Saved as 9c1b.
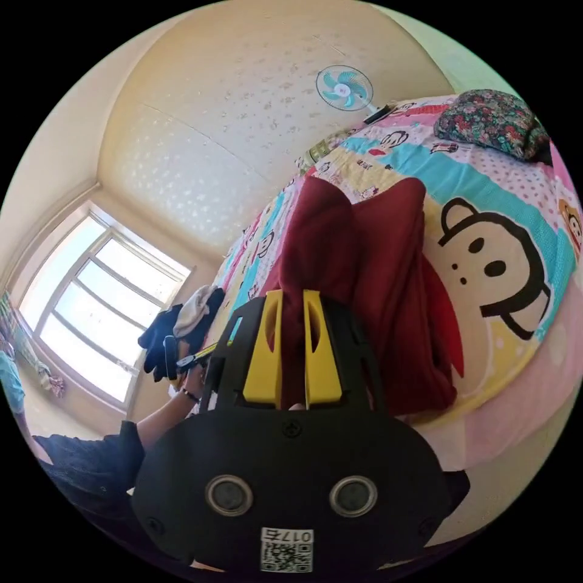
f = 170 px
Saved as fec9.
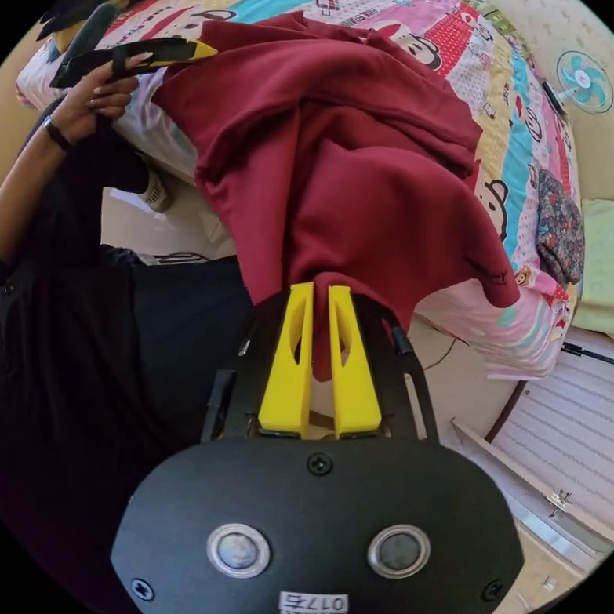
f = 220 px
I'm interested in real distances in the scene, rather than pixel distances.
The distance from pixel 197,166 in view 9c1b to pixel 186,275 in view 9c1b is 128.0 cm.
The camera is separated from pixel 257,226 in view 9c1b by 120.4 cm.
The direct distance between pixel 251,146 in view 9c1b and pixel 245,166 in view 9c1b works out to 19.6 cm.
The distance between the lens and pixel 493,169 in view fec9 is 28.2 cm.
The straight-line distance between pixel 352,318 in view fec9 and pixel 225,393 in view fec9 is 5.8 cm.
